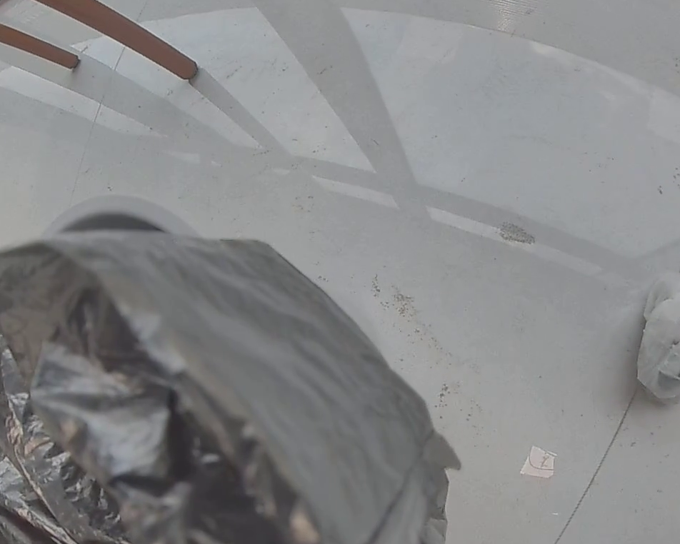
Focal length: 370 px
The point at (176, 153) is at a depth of 18.3 in.
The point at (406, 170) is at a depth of 14.2 in.
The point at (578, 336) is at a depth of 11.4 in.
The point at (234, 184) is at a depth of 16.8 in.
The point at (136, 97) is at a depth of 20.0 in.
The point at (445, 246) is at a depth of 13.4 in.
